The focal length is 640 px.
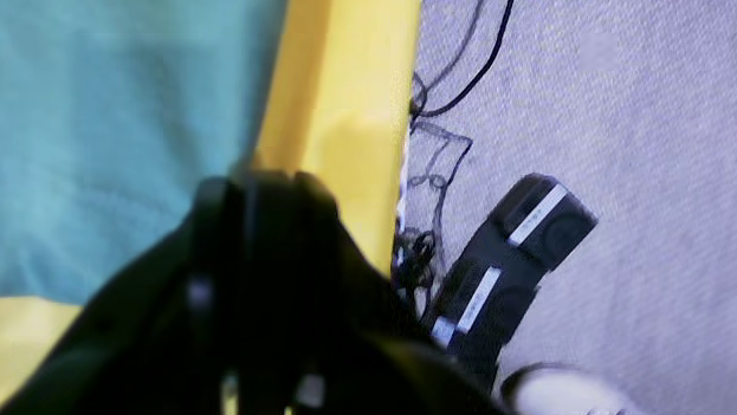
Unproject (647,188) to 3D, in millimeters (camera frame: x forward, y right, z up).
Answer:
(1016, 391, 25)

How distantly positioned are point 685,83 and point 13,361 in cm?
100.2

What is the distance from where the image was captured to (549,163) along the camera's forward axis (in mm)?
985

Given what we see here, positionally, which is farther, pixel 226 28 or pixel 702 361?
pixel 702 361

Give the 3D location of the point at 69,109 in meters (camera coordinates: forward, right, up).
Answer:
(0.161, -0.080, 0.026)

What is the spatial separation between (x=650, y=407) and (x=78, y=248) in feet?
3.592

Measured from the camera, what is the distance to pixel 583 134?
984mm

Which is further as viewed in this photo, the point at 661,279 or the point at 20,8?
the point at 661,279

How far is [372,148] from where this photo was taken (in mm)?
180

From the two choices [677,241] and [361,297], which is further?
[677,241]

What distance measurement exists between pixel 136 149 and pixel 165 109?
0.044 ft

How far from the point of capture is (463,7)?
0.916 metres

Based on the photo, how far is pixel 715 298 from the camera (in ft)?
3.514

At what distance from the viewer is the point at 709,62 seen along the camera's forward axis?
992mm

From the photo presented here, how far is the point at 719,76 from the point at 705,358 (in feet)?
1.402

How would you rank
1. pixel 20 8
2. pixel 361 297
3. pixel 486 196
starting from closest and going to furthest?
pixel 361 297 → pixel 20 8 → pixel 486 196

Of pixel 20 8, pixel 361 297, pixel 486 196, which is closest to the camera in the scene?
pixel 361 297

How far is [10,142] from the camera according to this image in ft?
0.525

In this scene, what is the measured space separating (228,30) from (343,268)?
0.094m

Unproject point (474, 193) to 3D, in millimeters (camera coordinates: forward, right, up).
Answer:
(973, 145, 19)

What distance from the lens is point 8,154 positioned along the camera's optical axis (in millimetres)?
160

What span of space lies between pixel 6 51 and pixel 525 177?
88.3 centimetres

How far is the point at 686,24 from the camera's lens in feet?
3.203
